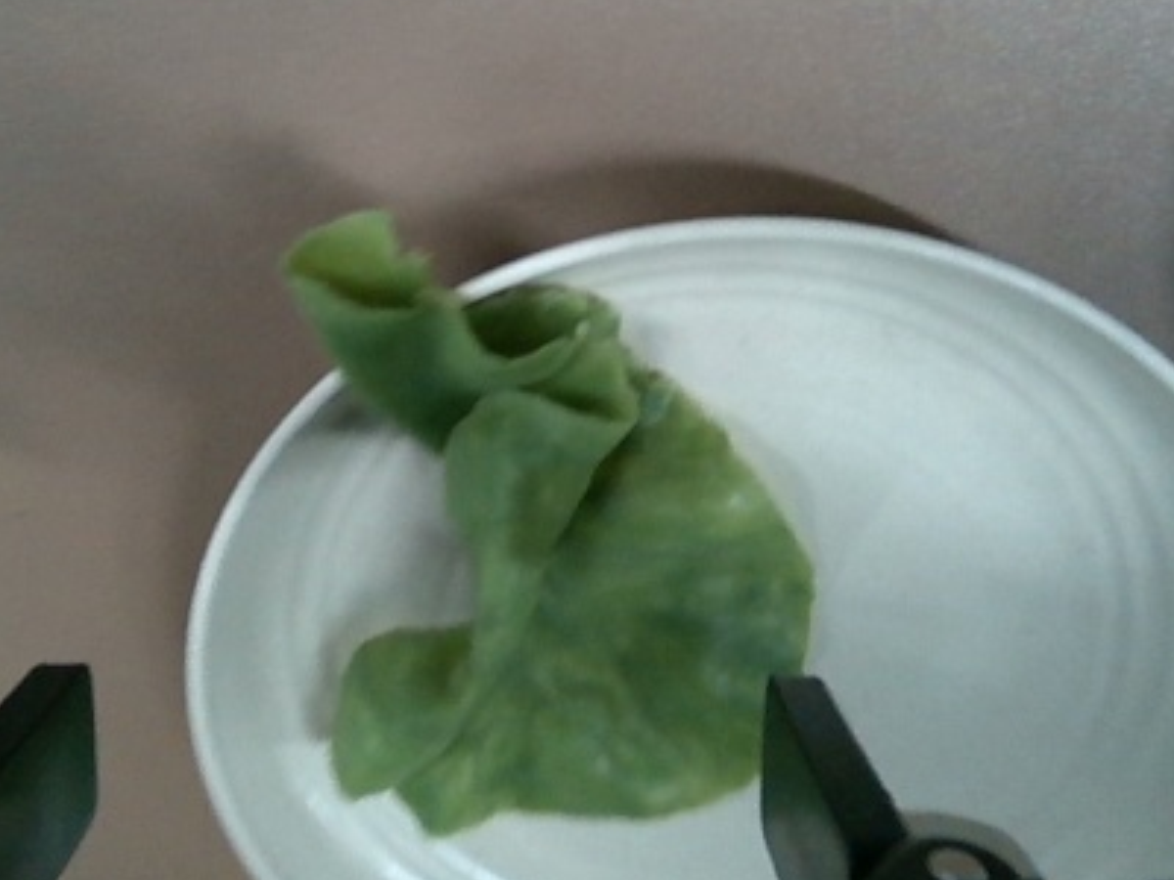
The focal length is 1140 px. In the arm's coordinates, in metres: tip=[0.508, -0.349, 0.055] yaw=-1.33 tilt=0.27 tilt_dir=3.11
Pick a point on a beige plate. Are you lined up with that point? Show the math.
Beige plate: pixel (1078, 550)
Where the gripper would land: (456, 595)
Error right in the picture ≈ 0.111 m
Error up in the picture ≈ -0.001 m
Picture right, in the arm's axes = (cos(yaw), sin(yaw)) = (cos(-1.33), sin(-1.33)) = (0.238, -0.971)
Picture up, in the arm's axes = (-sin(yaw), cos(yaw)) = (0.971, 0.238)
Move = error right * picture right + error up * picture up = 0.111 * (0.238, -0.971) + (-0.001) * (0.971, 0.238) = (0.025, -0.108) m
New position = tip + move = (0.508, -0.349) + (0.025, -0.108) = (0.533, -0.457) m
Length of the move = sqrt(0.025^2 + (-0.108)^2) = 0.111 m
Lined up (within 0.02 m)? 0.111 >= 0.02, so no
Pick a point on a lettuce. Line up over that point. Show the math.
Lettuce: pixel (570, 579)
Where the gripper would land: (456, 595)
Error right in the picture ≈ 0.020 m
Error up in the picture ≈ -0.004 m
Picture right, in the arm's axes = (cos(yaw), sin(yaw)) = (cos(-1.33), sin(-1.33)) = (0.238, -0.971)
Picture up, in the arm's axes = (-sin(yaw), cos(yaw)) = (0.971, 0.238)
Move = error right * picture right + error up * picture up = 0.020 * (0.238, -0.971) + (-0.004) * (0.971, 0.238) = (0.001, -0.020) m
New position = tip + move = (0.508, -0.349) + (0.001, -0.020) = (0.509, -0.369) m
Length of the move = sqrt(0.001^2 + (-0.020)^2) = 0.02002 m
Lined up already (within 0.02 m)? 0.02002 >= 0.02, so no
